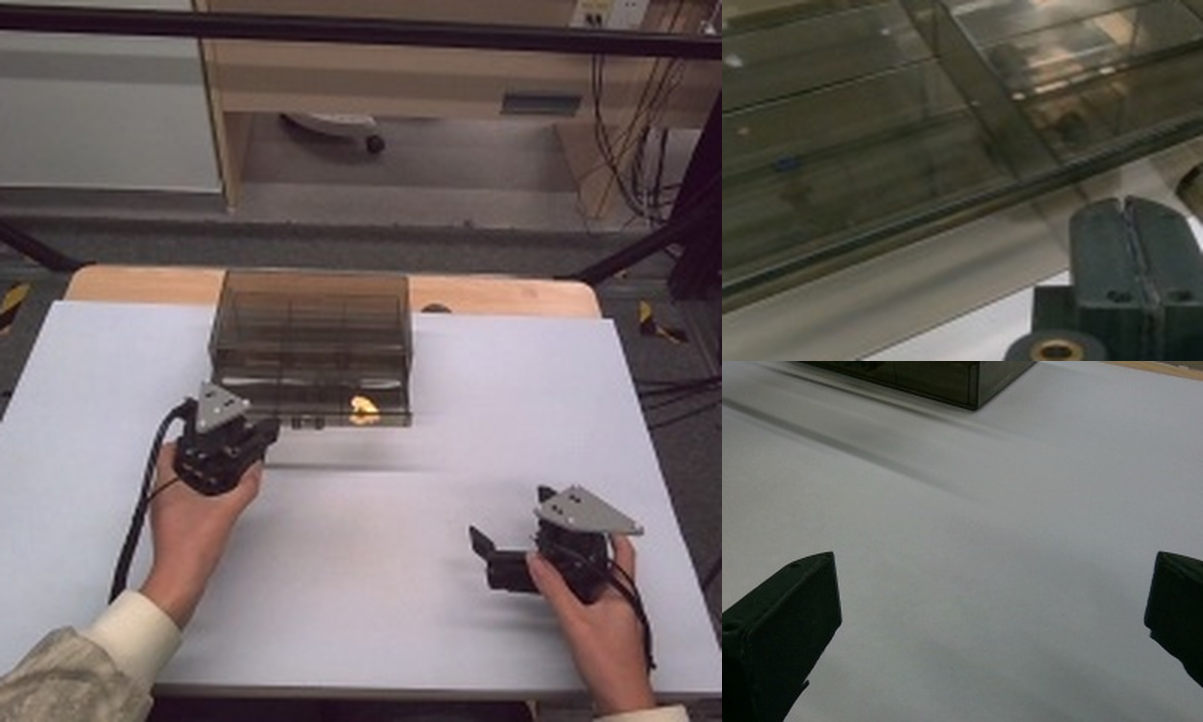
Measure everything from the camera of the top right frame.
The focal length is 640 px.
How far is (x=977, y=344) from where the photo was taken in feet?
0.587

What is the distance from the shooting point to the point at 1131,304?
0.077 meters

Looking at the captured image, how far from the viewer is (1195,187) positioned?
117 millimetres

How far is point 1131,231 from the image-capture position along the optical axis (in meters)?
0.096

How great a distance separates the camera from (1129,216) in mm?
101

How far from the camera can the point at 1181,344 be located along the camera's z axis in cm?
7.5

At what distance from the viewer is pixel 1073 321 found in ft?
0.265

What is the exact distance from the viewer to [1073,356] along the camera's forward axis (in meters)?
0.070
